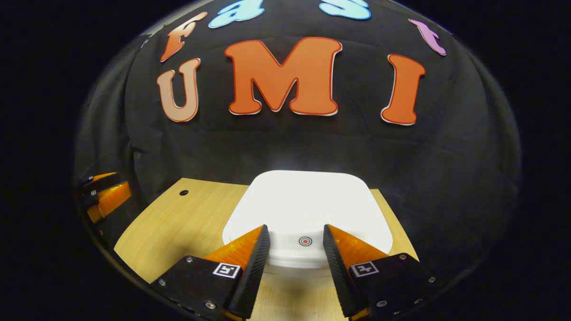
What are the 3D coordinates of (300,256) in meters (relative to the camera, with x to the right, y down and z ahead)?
(0.013, 0.107, 0.121)

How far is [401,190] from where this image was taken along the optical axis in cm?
55.5

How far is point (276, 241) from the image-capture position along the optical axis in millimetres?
141

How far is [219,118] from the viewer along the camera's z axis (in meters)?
0.493

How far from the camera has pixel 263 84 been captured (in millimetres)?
390

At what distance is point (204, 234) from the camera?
42.3 cm

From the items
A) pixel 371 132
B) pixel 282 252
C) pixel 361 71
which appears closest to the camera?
pixel 282 252

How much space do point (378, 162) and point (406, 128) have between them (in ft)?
0.631

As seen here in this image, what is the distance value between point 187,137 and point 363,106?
0.711 metres

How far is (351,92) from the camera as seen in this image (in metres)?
0.375

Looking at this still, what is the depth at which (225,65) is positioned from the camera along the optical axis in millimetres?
359

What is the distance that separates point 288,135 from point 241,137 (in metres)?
0.174

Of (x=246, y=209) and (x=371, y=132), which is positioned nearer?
(x=246, y=209)

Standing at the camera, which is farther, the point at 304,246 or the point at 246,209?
the point at 246,209

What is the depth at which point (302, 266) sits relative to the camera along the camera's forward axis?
0.112 meters

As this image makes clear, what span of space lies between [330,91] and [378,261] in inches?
17.42

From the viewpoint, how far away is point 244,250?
9.4 centimetres

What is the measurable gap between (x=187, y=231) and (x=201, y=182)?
1.268 ft

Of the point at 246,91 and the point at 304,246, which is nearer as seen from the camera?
the point at 304,246

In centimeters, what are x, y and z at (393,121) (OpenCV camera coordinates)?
(35.9, -15.2, 40.1)

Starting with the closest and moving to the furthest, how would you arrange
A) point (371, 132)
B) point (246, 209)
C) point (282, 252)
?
point (282, 252) < point (246, 209) < point (371, 132)

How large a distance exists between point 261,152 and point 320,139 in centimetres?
22.1

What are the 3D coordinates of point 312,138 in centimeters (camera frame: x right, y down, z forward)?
(8.7, -8.5, 49.2)
